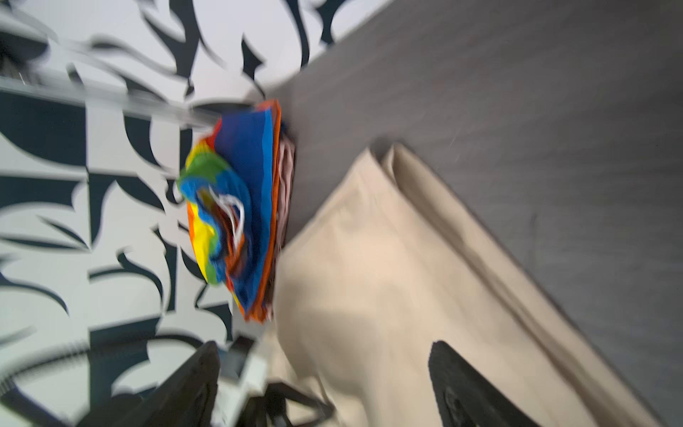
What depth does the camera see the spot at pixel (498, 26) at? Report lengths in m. 0.157 meters from the camera.
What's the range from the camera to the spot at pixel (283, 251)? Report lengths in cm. Estimated at 38.6 centimeters.
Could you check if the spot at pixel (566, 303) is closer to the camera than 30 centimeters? yep
